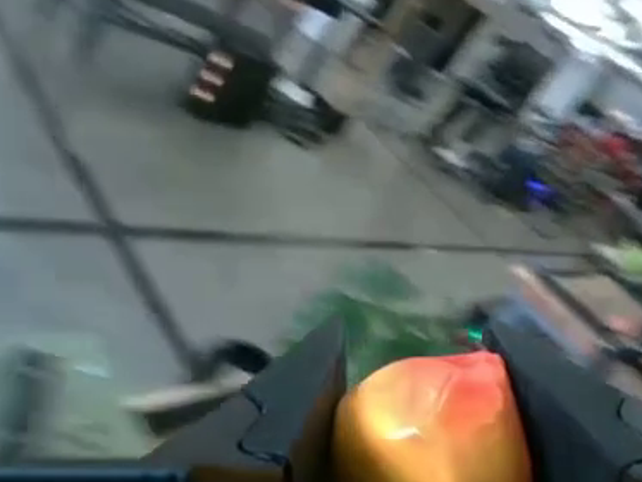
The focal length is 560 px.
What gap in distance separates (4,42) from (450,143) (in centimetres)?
354.7

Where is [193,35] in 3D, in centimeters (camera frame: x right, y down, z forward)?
(-82.6, -134.3, 373.9)

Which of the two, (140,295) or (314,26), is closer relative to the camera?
(140,295)

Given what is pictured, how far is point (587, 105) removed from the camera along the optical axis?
4472mm

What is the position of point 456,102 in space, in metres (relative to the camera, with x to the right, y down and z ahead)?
(1.235, -1.253, 5.000)

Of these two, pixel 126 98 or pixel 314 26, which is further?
pixel 314 26

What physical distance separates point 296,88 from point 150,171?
6.817ft

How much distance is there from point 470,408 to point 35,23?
4.01 metres

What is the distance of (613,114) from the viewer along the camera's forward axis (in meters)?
4.37

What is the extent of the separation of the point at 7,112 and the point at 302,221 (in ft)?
5.07

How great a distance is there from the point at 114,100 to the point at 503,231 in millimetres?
3445

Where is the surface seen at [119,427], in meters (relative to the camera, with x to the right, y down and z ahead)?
(-0.109, 0.101, 0.307)

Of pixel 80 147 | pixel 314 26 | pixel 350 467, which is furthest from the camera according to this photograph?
pixel 314 26

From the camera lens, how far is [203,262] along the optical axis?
2447 mm

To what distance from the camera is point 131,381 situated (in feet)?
5.62

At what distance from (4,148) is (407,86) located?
3.48 m

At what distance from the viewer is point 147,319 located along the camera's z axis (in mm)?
1970

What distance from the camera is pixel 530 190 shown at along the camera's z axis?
4.97 metres

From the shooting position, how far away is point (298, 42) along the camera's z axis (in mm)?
4450

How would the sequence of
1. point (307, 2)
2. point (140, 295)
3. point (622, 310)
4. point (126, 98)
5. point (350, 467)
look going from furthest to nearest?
point (307, 2) → point (126, 98) → point (140, 295) → point (622, 310) → point (350, 467)

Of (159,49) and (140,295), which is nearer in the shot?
(140,295)

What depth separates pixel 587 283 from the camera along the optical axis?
196.9 cm

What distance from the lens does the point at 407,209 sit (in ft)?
14.87
